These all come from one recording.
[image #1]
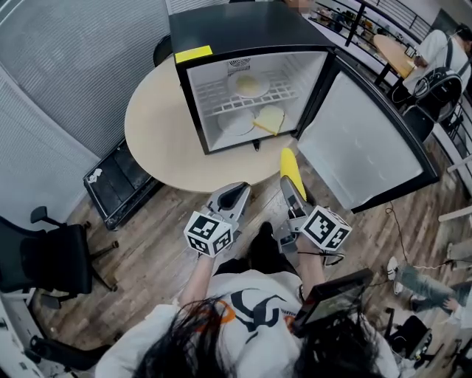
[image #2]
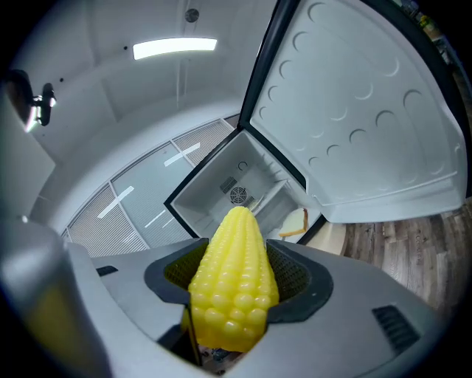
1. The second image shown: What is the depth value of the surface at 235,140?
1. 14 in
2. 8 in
1
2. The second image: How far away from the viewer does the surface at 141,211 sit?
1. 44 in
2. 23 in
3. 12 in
1
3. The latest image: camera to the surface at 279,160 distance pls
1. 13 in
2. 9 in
1
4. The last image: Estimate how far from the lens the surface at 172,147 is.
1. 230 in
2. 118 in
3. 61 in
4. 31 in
3
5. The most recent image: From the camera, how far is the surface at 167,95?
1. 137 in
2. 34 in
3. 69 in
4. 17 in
3
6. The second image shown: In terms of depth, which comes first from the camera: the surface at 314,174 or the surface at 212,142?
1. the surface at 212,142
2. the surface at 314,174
2
